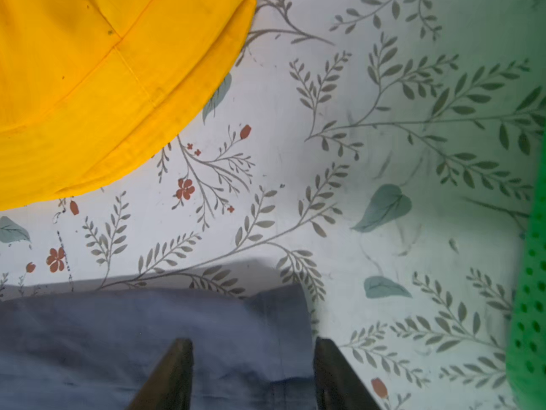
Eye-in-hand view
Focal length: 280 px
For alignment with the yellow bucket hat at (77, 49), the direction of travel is left.
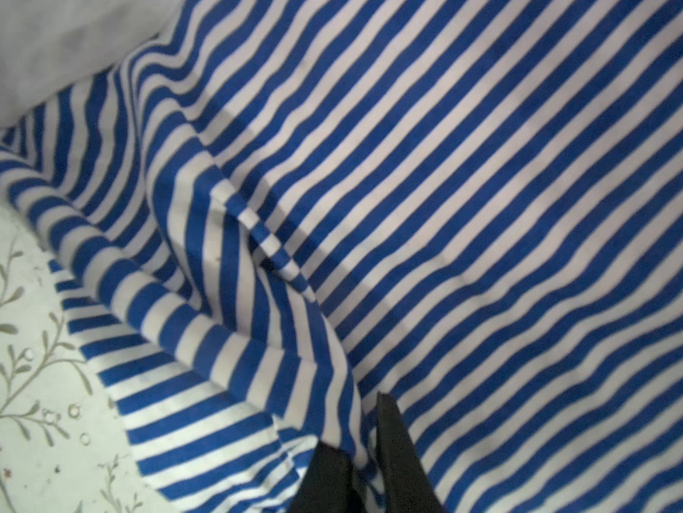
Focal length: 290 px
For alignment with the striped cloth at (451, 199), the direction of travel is right.
